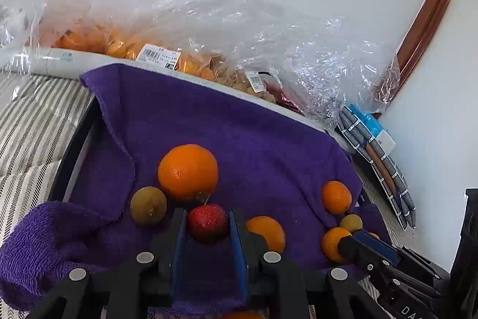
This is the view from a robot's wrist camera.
Which of these is closer to the viewer: the brownish round fruit seen at column 148, row 205 or the small red fruit seen at column 207, row 223?
the small red fruit
Quick check: width of the brownish round fruit seen at column 148, row 205? I need it in mm.
24 mm
What's the depth to the purple towel? I need it in mm.
258 mm
What's the length of the vector from the small red fruit seen at column 207, row 223 to the brownish round fruit seen at column 148, row 205? I need it in mm.
41 mm
